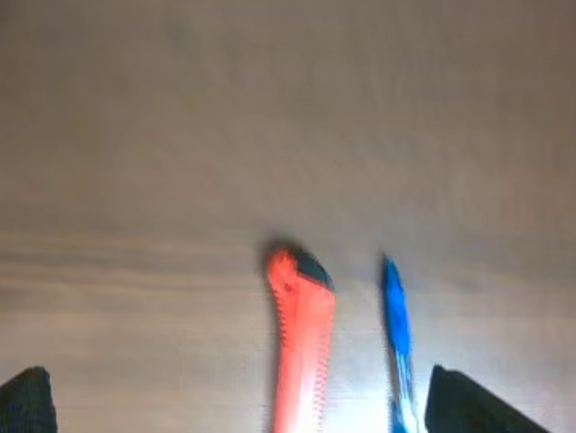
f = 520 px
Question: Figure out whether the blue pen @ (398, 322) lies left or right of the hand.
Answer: right

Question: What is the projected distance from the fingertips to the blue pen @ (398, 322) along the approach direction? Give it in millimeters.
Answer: 194

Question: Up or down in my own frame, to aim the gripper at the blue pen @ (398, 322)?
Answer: down

